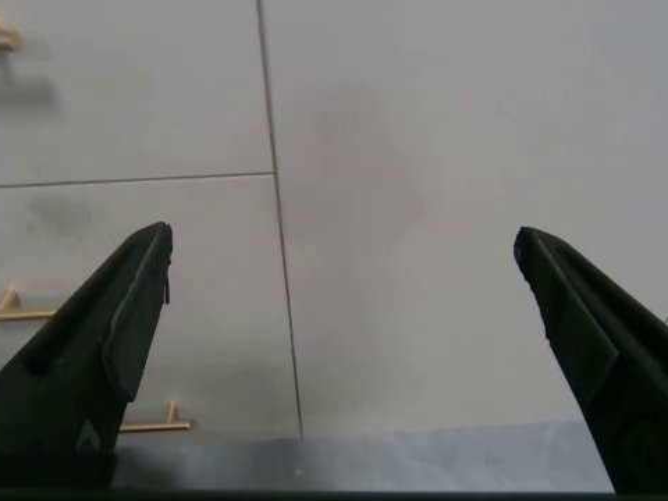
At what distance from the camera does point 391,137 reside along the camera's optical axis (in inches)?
11.82

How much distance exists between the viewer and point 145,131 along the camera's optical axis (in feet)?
0.916

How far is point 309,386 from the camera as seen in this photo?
546 mm

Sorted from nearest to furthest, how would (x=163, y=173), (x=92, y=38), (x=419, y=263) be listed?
(x=92, y=38) → (x=163, y=173) → (x=419, y=263)

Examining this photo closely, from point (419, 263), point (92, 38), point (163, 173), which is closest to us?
point (92, 38)

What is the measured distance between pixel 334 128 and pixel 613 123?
0.607ft

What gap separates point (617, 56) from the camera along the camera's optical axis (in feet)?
0.889

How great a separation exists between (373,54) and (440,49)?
0.124ft

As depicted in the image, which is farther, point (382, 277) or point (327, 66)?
point (382, 277)

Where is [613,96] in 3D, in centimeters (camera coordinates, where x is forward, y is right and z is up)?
(29.2, 17.5, 9.7)

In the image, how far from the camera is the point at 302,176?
316 mm

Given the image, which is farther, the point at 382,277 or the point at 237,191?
the point at 382,277

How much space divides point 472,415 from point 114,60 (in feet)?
2.111

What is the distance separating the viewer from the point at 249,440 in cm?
66.1

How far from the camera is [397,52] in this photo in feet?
0.847

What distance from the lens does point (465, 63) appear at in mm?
266

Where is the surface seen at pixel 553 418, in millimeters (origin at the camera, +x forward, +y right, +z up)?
(713, 336, -259)

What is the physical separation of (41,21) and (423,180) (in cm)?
24.9

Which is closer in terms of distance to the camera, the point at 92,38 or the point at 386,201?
the point at 92,38

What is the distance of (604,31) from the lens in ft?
0.848

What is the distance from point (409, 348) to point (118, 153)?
1.160 feet

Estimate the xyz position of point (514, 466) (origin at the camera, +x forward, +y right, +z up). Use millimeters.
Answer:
(688, 268, -323)

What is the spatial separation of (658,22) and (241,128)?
0.246 m
